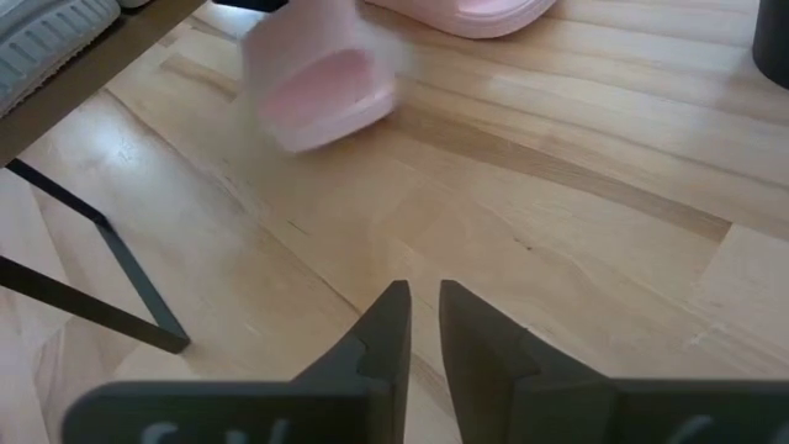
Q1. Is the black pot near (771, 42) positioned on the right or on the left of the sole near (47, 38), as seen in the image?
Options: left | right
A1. right

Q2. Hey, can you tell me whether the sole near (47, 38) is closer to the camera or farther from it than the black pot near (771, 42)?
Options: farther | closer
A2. closer

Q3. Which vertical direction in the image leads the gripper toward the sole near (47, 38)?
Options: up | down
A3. up

